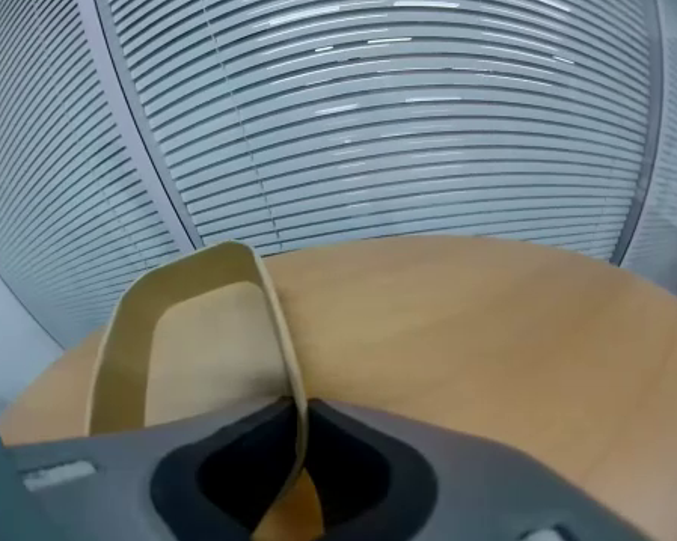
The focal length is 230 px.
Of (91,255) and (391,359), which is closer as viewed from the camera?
(391,359)

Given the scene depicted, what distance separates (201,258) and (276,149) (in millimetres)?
249

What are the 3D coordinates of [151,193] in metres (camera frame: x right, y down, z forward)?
(-0.300, -0.136, 0.291)

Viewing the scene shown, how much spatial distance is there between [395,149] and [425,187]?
0.267 ft

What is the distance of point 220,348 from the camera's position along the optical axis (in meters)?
0.132

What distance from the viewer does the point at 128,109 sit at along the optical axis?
21.5 centimetres

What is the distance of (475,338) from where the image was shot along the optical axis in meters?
0.159

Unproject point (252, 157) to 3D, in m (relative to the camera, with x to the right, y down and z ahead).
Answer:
(-0.128, -0.180, 0.322)

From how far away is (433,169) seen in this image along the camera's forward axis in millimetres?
358

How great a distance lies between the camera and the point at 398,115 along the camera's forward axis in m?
0.310

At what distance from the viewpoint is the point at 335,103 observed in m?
0.294

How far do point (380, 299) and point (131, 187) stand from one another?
1.543 ft

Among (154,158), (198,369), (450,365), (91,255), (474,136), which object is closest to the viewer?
(198,369)

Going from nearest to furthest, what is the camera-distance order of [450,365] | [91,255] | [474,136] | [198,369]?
[198,369] < [450,365] < [474,136] < [91,255]

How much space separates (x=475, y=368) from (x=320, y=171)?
326 mm

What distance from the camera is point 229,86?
0.851 feet

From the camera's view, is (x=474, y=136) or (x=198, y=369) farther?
(x=474, y=136)

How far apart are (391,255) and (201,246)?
0.341 meters

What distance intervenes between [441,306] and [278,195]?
0.295 m

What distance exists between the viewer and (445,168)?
14.06 inches

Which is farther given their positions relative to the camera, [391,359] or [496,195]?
[496,195]

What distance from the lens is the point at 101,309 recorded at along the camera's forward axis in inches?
18.74

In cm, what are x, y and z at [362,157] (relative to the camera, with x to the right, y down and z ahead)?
(4.1, -17.4, 34.1)
